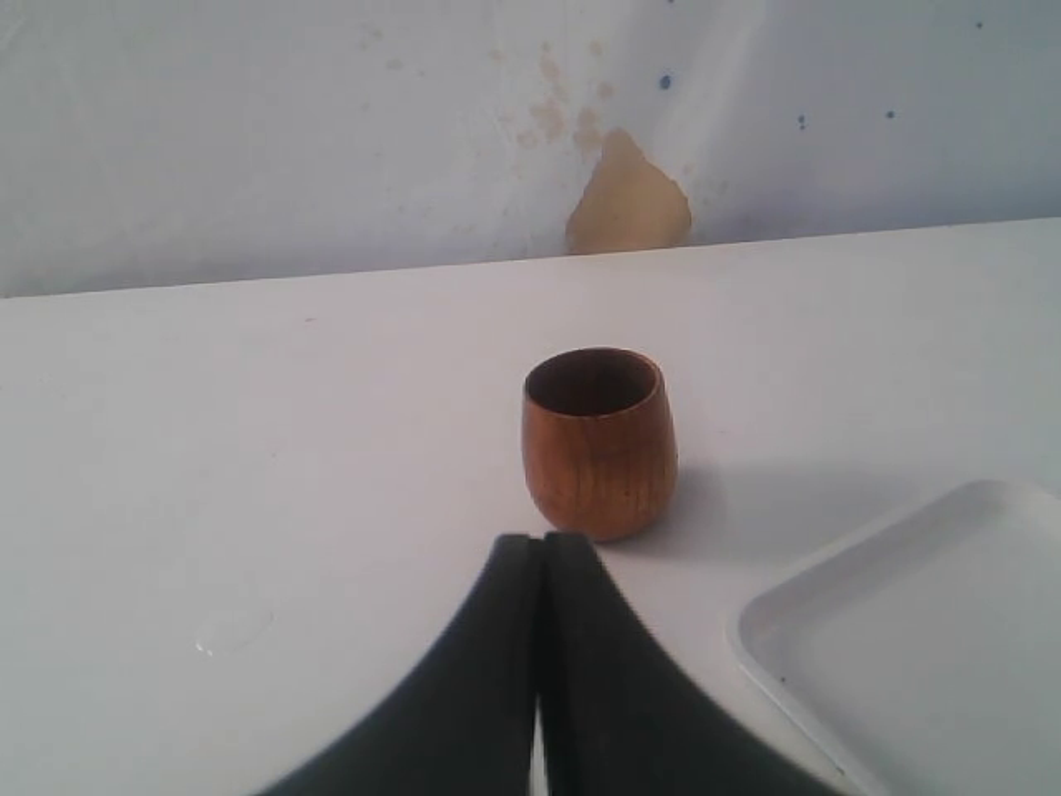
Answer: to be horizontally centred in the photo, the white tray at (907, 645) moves left.
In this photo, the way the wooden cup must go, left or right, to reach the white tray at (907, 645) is right.
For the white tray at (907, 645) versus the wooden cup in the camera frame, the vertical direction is down.
